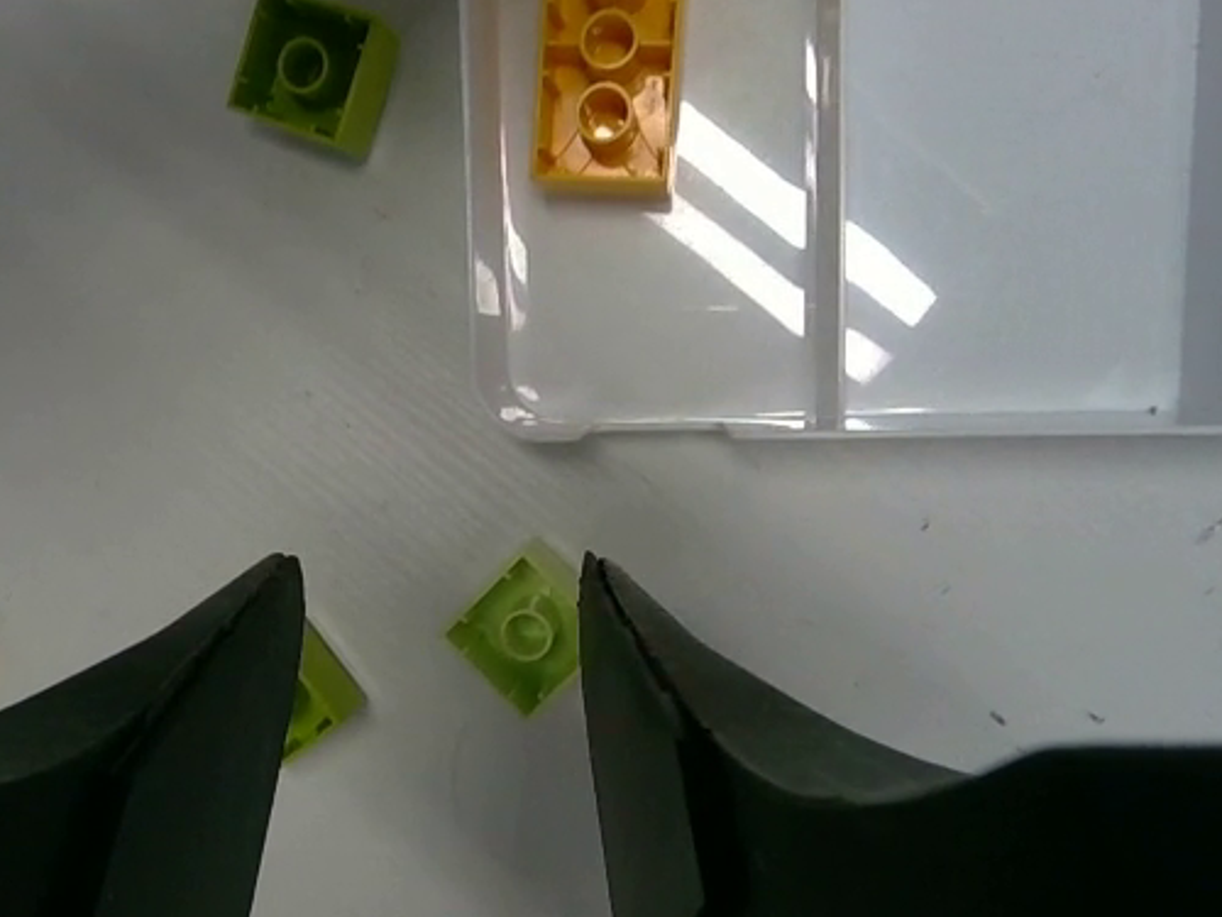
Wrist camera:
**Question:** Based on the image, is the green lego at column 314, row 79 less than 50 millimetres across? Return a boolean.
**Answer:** true

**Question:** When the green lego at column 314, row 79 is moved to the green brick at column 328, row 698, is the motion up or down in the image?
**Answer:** down

